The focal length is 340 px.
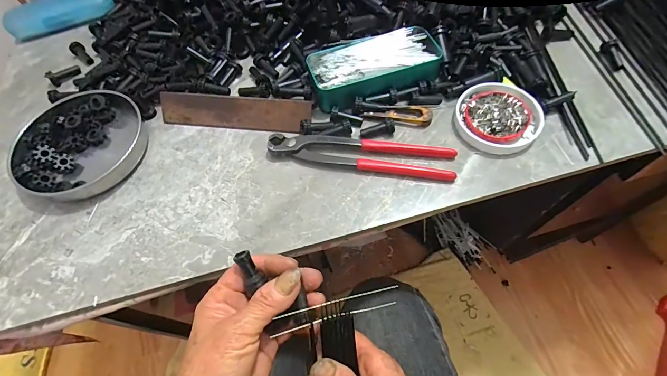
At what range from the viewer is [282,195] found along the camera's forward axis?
35.3cm

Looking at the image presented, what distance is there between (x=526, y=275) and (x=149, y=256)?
1117 mm

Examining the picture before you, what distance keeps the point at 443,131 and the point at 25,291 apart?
1.495 feet

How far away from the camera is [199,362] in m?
0.218

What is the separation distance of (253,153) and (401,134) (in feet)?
0.560

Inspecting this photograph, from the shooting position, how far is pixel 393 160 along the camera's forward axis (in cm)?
36.7

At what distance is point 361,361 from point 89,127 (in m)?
0.407

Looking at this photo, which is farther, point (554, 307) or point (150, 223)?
point (554, 307)

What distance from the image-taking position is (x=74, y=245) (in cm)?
34.2

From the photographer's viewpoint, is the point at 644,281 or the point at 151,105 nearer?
the point at 151,105

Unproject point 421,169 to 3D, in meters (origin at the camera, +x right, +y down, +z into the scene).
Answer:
(0.092, -0.019, 0.351)

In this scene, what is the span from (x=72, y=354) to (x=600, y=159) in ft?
4.535

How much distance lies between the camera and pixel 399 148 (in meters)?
0.365

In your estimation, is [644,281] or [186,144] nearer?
[186,144]

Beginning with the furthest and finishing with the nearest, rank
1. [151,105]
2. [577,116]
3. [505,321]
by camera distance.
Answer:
1. [505,321]
2. [151,105]
3. [577,116]

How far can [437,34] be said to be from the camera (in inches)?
16.29

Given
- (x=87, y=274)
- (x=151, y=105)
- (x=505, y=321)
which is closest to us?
(x=87, y=274)

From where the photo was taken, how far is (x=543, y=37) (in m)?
0.444

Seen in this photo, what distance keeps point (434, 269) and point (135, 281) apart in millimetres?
923

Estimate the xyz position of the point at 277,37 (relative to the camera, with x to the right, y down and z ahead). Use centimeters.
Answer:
(-7.6, -20.4, 45.6)

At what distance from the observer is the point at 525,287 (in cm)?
106.8

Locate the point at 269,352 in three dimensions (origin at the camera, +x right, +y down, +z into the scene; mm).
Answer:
(-52, 132, 270)

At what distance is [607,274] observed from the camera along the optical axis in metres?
1.067
